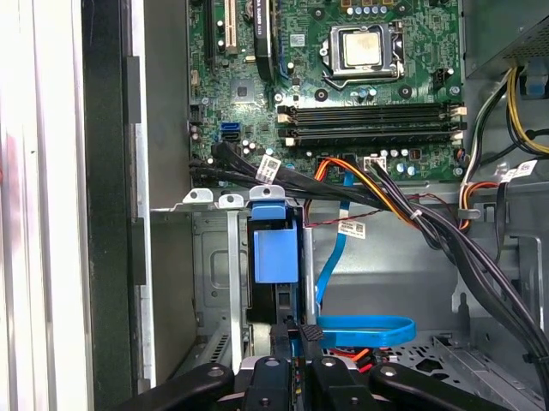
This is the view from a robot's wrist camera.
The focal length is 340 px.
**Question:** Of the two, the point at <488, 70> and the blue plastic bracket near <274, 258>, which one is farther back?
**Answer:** the point at <488, 70>

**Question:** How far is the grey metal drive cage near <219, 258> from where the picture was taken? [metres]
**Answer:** 0.323 metres

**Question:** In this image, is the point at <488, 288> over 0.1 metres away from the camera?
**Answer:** yep

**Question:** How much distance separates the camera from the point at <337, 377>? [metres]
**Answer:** 0.105 metres

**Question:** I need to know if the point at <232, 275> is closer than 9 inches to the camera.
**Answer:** yep

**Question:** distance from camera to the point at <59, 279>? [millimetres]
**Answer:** 339 millimetres

